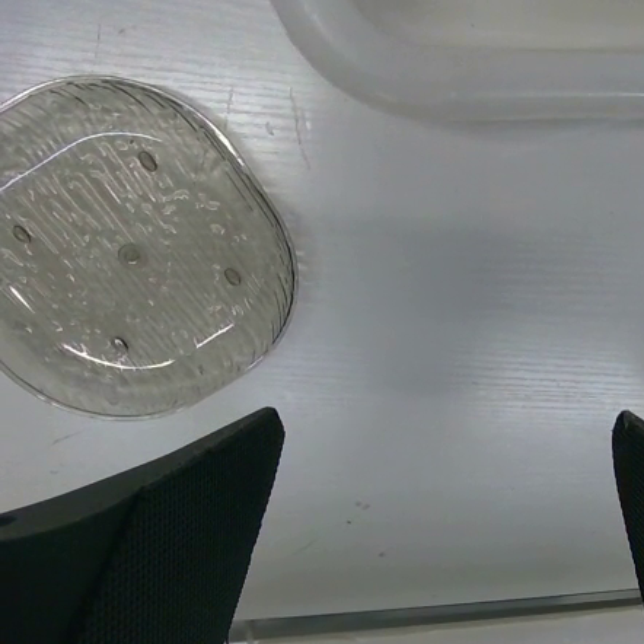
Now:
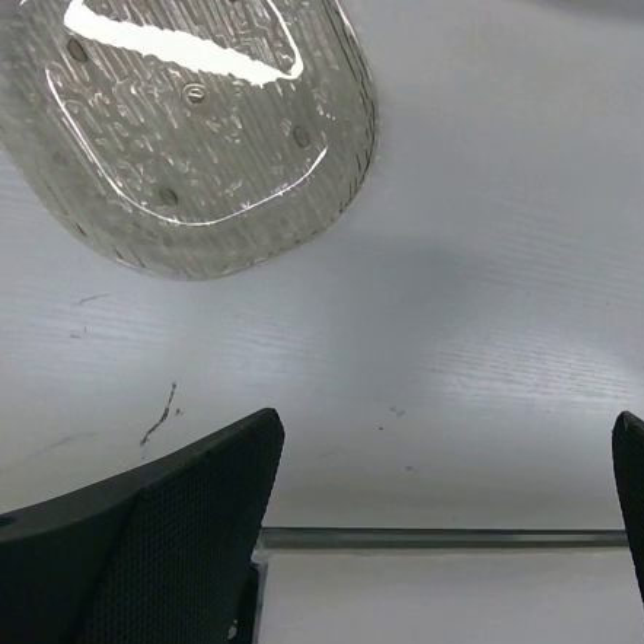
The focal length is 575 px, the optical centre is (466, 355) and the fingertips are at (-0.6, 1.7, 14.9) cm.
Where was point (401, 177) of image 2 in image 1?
[330, 298]
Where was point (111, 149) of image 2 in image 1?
[62, 311]
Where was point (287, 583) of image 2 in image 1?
out of view
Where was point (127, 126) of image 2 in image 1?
[73, 290]
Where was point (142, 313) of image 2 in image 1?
[109, 447]
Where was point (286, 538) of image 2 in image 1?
[272, 628]
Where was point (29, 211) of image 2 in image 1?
out of view
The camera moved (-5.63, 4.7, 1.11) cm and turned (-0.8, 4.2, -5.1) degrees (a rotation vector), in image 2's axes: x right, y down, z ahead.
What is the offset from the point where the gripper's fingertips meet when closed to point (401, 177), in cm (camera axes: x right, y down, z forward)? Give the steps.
In image 1: (330, 298)
Lens distortion: small
Without the rotation = (330, 298) rotated by (0.8, -4.2, 5.1) degrees = (291, 275)
Shift in x = 291 - 401 = -110 px
Pixels from centre = 291 - 466 = -175 px
Depth = (focal length * move right - pixels from centre * move ahead) / shift = (575 * (-5.63) - (-175) * 1.11) / (-110) = (-3237.25 - (-194.25)) / (-110) = -3043 / (-110) = 27.7 cm
Right of the camera = (x - centre x) * depth / focal length = (401 - 466) * 27.7 / 575 = -3.1 cm
Down from the camera = (y - centre y) * depth / focal length = (177 - 355) * 27.7 / 575 = -8.6 cm
Offset = (right, down, depth) - fingertips = (-3.1, -8.6, 27.7) - (-0.6, 1.7, 14.9) = (-2.5, -10.3, 12.8) cm
Between the fingers? no
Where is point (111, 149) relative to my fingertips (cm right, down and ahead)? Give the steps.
In image 1: (62, 311)
Lens distortion: small
Without the rotation = (62, 311) rotated by (0.8, -4.2, 5.1) degrees = (1, 260)
Shift in y = 260 - 149 = 111 px
Pixels from centre = 260 - 355 = -95 px
Depth = (focal length * move down - pixels from centre * move ahead) / shift = (575 * 4.7 - (-95) * 1.11) / 111 = (2702.5 - (-105.45)) / 111 = 2807.95 / 111 = 25.3 cm
Right of the camera: about -15.9 cm
Down from the camera: about -9.1 cm
Offset = (right, down, depth) - fingertips = (-15.9, -9.1, 25.3) - (-0.6, 1.7, 14.9) = (-15.3, -10.8, 10.4) cm
Between the fingers? no
